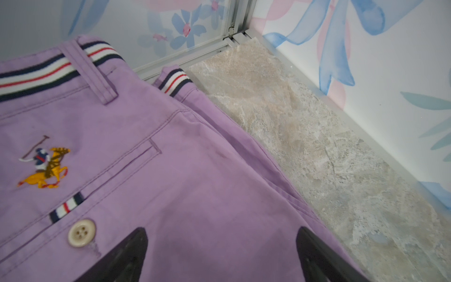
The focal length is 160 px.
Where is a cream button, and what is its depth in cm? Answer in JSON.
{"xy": [81, 233], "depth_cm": 10.7}
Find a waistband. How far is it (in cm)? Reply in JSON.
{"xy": [36, 76], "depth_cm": 11.6}
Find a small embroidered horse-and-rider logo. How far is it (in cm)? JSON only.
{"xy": [45, 168], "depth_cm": 11.1}
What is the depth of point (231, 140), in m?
0.161
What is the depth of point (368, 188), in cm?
17.4
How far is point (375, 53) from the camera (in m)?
0.185
